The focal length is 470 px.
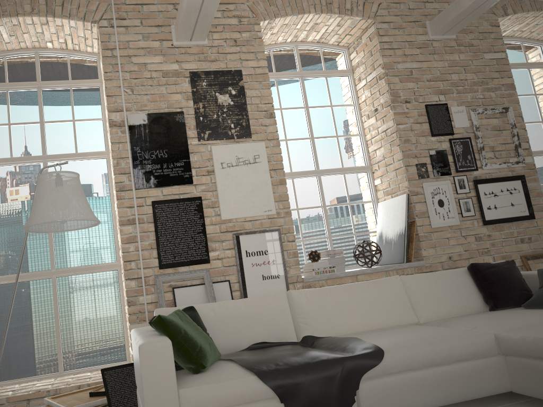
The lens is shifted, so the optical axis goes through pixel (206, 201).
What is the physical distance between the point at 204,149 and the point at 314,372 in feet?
9.36

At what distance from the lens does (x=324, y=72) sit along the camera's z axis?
612 centimetres

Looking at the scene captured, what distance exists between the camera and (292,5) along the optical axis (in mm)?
5452

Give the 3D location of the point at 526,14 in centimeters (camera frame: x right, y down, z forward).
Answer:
(419, -245, 618)

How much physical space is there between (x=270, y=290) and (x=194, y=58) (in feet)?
8.50

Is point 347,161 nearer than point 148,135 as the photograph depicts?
No

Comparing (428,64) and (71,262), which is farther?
(428,64)

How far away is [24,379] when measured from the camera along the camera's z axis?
4.80m

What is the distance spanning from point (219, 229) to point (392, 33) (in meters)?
3.22

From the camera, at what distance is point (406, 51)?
5644 millimetres

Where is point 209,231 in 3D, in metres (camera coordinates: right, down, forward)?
(0.03, 0.30, 4.76)

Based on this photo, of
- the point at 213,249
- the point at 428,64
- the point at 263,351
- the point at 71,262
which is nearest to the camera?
the point at 263,351

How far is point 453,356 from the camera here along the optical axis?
2731 mm

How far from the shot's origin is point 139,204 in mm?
4680

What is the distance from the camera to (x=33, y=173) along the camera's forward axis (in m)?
5.22

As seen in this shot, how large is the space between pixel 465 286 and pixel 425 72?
2998 millimetres

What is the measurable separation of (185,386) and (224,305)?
98 centimetres

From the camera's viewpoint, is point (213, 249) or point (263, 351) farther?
point (213, 249)

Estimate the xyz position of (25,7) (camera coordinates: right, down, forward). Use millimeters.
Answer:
(-1845, -1977, 4829)

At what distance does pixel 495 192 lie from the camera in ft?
18.0

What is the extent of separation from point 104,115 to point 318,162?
2676 millimetres

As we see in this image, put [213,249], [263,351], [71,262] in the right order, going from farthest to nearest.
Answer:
[71,262] > [213,249] > [263,351]

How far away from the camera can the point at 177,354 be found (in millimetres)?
2636
